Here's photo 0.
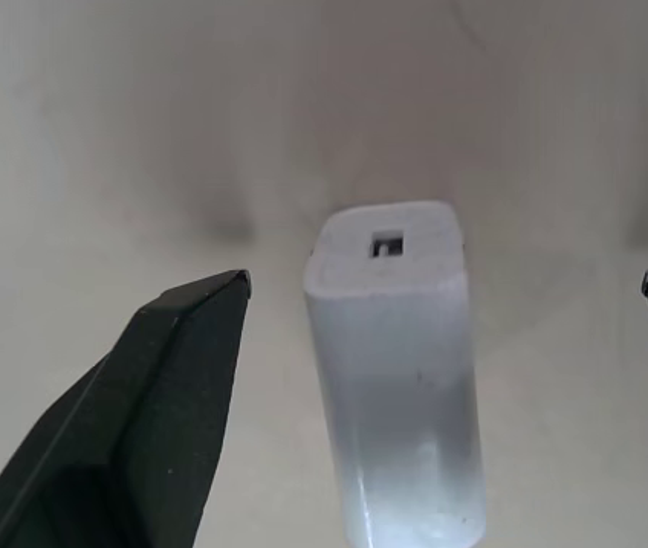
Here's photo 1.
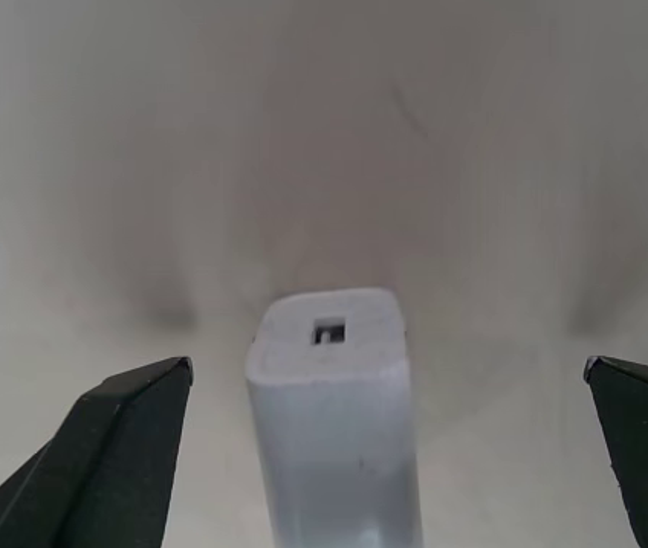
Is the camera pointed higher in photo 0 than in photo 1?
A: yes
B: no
B

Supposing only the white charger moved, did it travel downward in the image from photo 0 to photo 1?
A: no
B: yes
B

